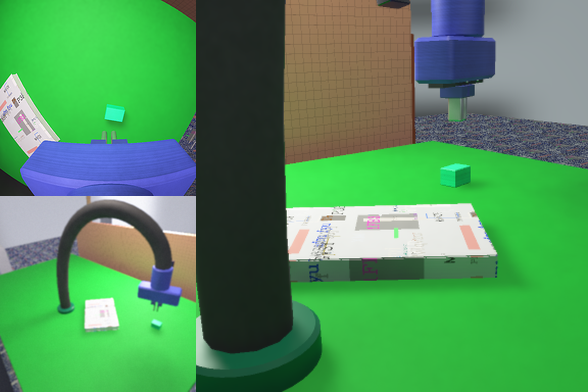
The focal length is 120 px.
> Camera distance of the book at (x=22, y=116)?
27 cm
> Where along the depth axis is the block at (x=114, y=113), counting from the camera?
23 cm
> The spot at pixel (x=15, y=52): less than 10 cm from camera? Reply YES or NO.
NO
